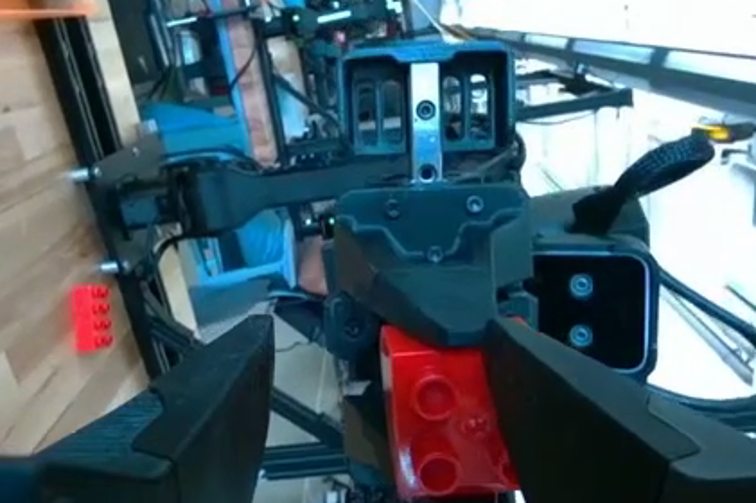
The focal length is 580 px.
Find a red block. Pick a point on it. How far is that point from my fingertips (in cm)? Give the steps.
Where the fingertips would meet: pixel (391, 346), depth ≈ 11.0 cm
Red block: pixel (448, 446), depth ≈ 12.0 cm
Forward = object depth − fingertip depth = 12.0 − 11.0 = 1.0 cm
Right of the fingertips ≈ 1.3 cm
Down from the fingertips ≈ 2.3 cm
Straight-line distance = √(forward² + right² + down²) = √(1.0² + 1.3² + 2.3²) = 2.8 cm
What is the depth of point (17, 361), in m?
0.479
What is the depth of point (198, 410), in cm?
6.9
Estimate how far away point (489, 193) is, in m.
0.193
